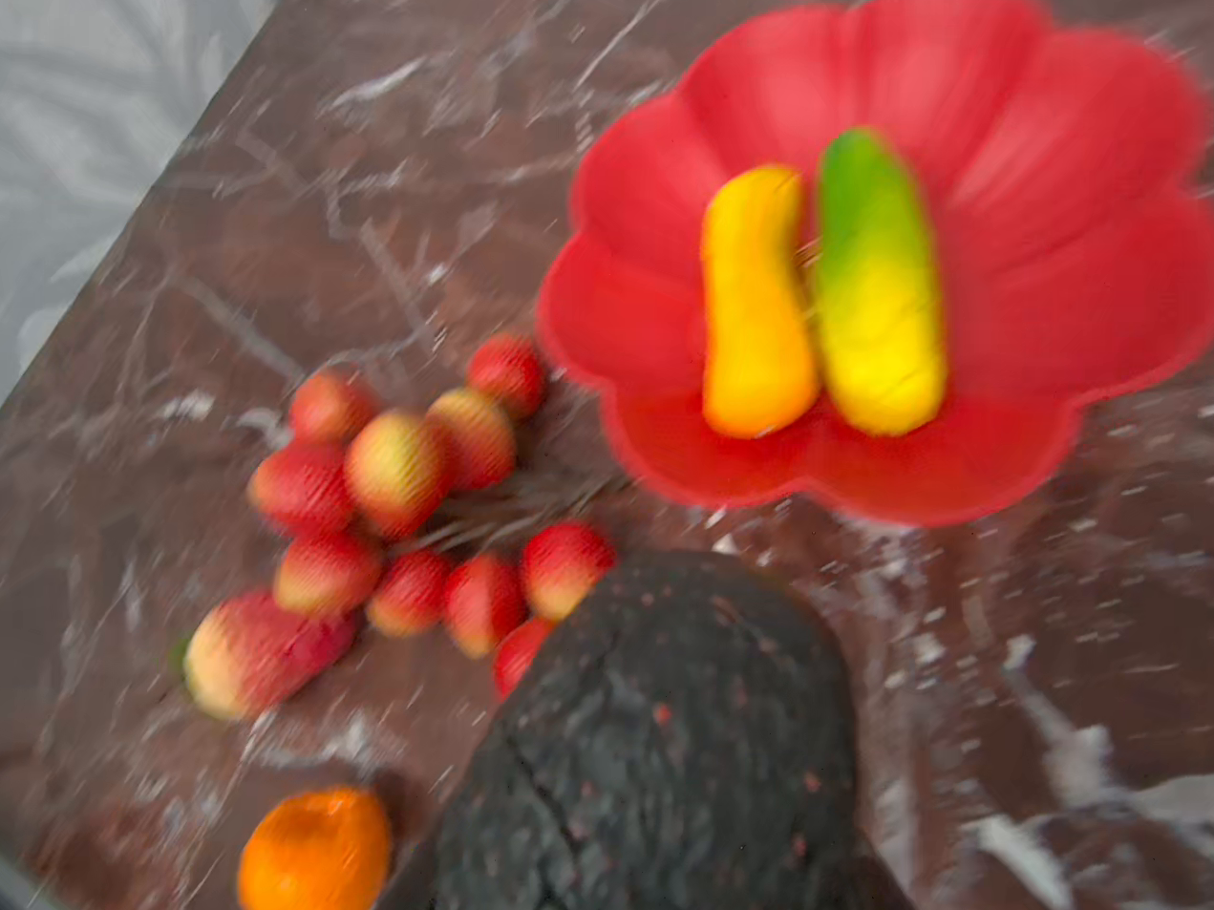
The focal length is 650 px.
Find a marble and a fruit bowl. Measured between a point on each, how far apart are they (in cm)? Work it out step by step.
Marble: at (1212, 696), depth ≈ 19.9 cm
Fruit bowl: at (1047, 128), depth ≈ 27.0 cm
Gap in the image plane ≈ 19.7 cm
Depth gap = 27.0 − 19.9 = 7.1 cm
Total distance = √(gap in the image plane² + depth gap²) = √(19.7² + 7.1²) = 20.9 cm
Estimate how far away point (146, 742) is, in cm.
32.5
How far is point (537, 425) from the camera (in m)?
0.327
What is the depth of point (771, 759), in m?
0.061
